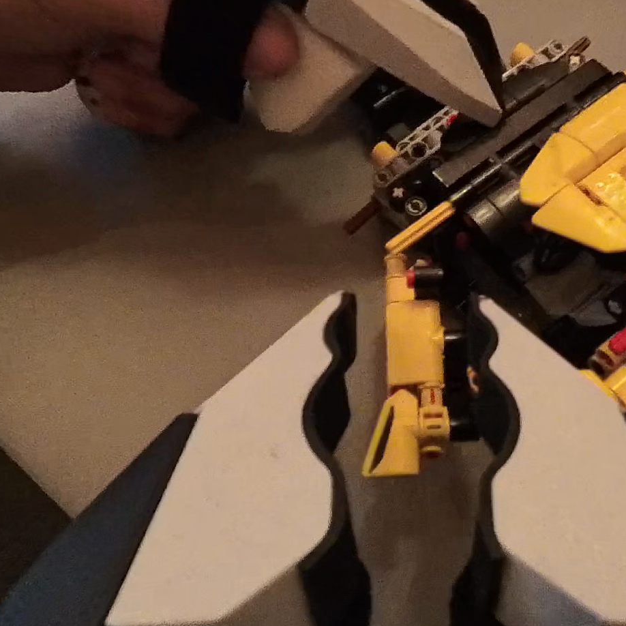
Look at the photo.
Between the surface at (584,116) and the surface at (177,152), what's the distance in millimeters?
167 mm

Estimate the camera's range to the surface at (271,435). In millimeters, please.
91 mm

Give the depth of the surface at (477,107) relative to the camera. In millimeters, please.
166 mm

